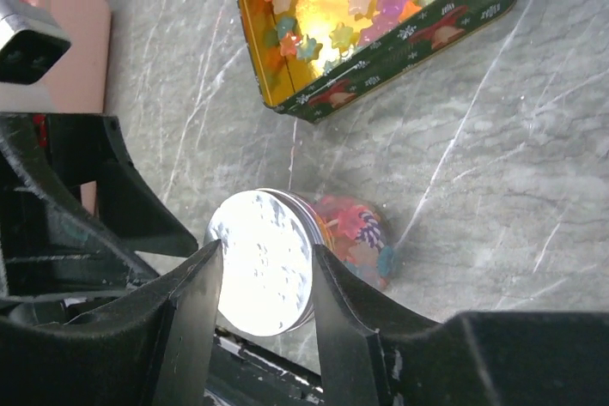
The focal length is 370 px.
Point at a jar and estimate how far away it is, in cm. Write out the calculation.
Position in the image: (269, 225)
Endpoints: (289, 192), (313, 316)
Span in pixels = √((313 - 289)² + (316 - 192)²) = 126 px
True span ≈ 6.9 cm
Distance from the camera = focal length × true span / span in pixels = 370 × 6.9 / 126 = 20.3 cm
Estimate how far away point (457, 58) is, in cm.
24.7
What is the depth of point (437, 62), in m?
0.255
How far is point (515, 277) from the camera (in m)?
0.222
